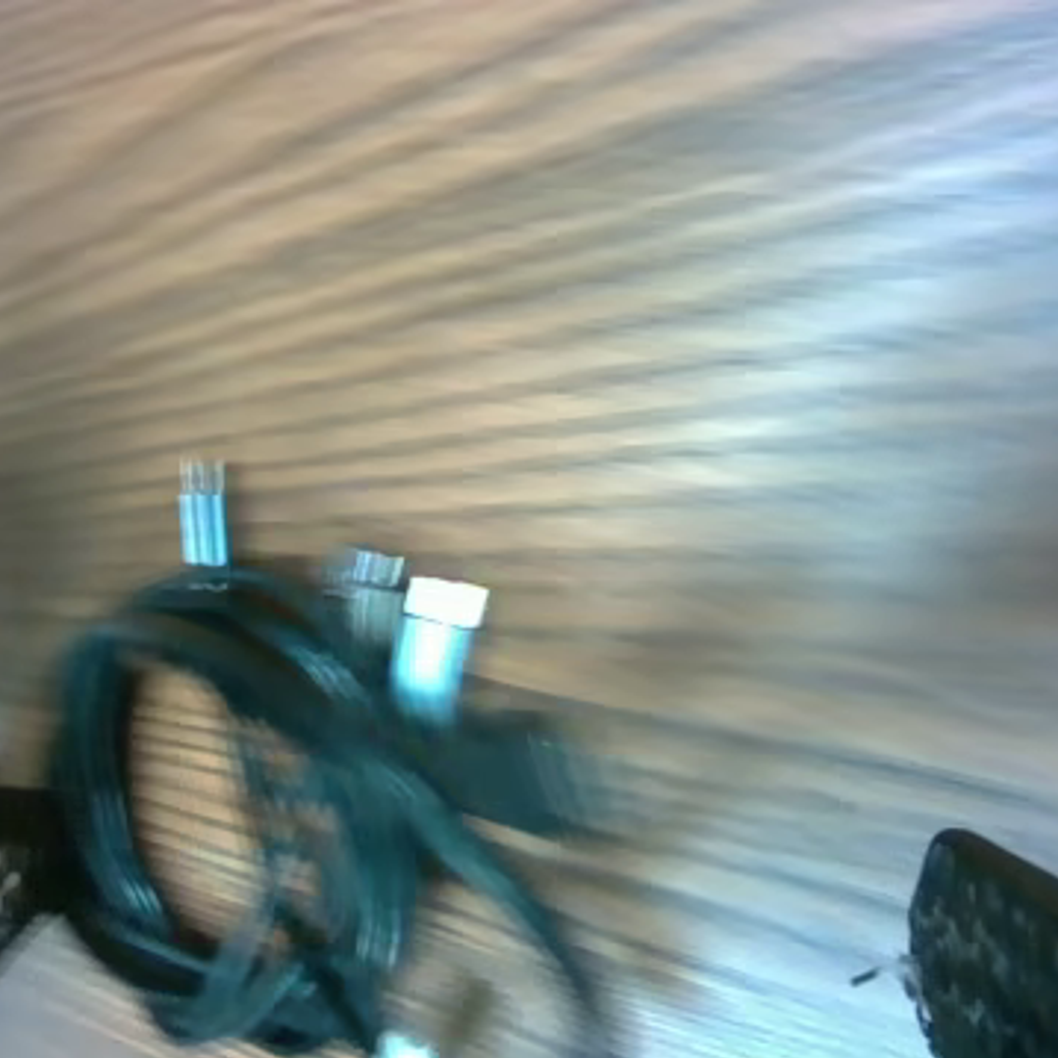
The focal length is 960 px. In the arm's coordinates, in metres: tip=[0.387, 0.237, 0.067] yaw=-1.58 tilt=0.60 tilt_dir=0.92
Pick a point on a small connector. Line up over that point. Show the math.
Small connector: pixel (204, 473)
Spot straight below the gripper: (671, 701)
Error right in the image ~ -0.105 m
Error up in the image ~ 0.036 m
Image right, in the arm's axes = (cos(yaw), sin(yaw)) = (cos(-1.58), sin(-1.58)) = (-0.009, -1.000)
Image up, in the arm's axes = (-sin(yaw), cos(yaw)) = (1.000, -0.009)
Move = error right * image right + error up * image up = -0.105 * (-0.009, -1.000) + 0.036 * (1.000, -0.009) = (0.037, 0.105) m
Goal = tip + move = (0.387, 0.237) + (0.037, 0.105) = (0.424, 0.342) m
Length of the move = sqrt(0.037**2 + 0.105**2) = 0.111 m
Lined up already (within 0.02 m)? 0.111 >= 0.02, so no
